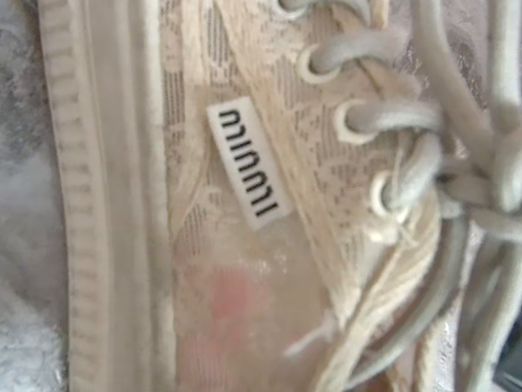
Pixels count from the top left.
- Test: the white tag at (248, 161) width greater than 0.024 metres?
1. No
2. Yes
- 1
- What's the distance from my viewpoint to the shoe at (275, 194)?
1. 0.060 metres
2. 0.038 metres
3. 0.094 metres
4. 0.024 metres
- 3
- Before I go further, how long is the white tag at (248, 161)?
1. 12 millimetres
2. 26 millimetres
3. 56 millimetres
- 2
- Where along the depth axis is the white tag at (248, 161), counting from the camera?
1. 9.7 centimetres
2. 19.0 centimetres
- 1
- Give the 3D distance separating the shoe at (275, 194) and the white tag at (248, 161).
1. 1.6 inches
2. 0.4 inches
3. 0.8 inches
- 2
